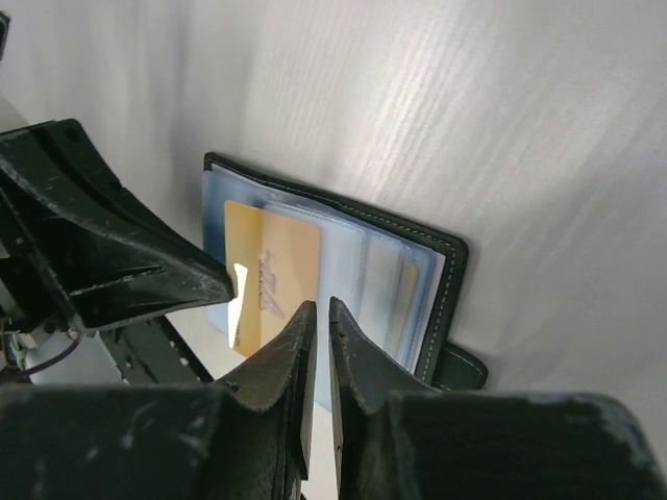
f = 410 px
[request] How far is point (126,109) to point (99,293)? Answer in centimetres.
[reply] ~14.5 centimeters
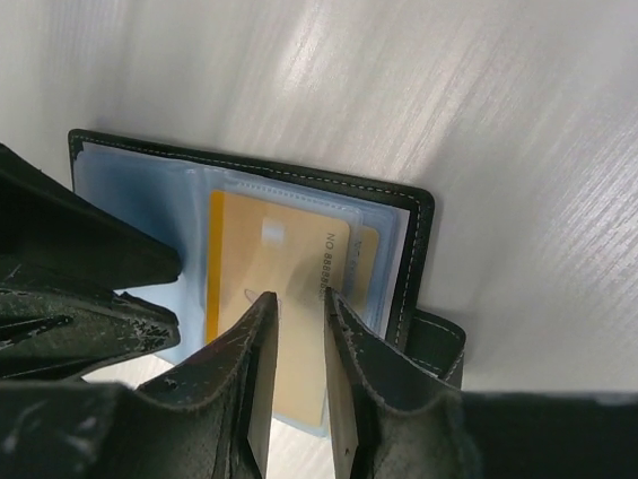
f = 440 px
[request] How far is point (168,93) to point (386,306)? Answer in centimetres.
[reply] ~11.3 centimeters
